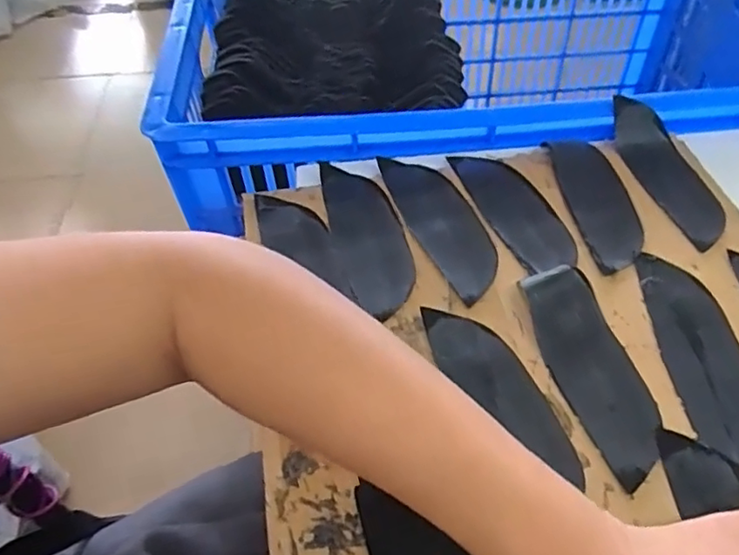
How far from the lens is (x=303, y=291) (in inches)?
10.23

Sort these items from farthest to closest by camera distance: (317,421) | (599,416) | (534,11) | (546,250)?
(534,11) → (546,250) → (599,416) → (317,421)

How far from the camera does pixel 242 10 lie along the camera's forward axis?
71.5cm

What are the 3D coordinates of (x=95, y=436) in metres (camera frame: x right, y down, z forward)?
(-0.436, 0.255, 0.986)

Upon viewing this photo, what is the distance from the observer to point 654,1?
87.5 centimetres

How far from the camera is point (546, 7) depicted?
2.902ft

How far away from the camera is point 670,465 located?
30.2 centimetres

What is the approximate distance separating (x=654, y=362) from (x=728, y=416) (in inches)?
1.91

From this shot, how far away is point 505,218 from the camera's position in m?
0.42

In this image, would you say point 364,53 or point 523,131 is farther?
point 364,53

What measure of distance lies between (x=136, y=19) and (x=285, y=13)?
5.934 feet

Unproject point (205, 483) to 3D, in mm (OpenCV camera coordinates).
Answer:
(-134, 169, 499)

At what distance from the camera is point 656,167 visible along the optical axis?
0.46 metres

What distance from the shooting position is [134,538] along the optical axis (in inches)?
17.88

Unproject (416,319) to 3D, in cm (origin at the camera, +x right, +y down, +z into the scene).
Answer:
(3.1, 2.7, 37.6)

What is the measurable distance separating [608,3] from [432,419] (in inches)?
34.22

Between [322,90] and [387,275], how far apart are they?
1.119 feet

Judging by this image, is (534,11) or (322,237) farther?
(534,11)

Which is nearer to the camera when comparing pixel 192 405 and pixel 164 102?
pixel 164 102

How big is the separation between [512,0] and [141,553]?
829 mm

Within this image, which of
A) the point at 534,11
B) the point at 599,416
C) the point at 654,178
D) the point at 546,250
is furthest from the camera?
the point at 534,11

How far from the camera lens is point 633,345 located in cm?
35.5

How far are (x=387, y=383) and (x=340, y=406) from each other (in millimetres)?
21
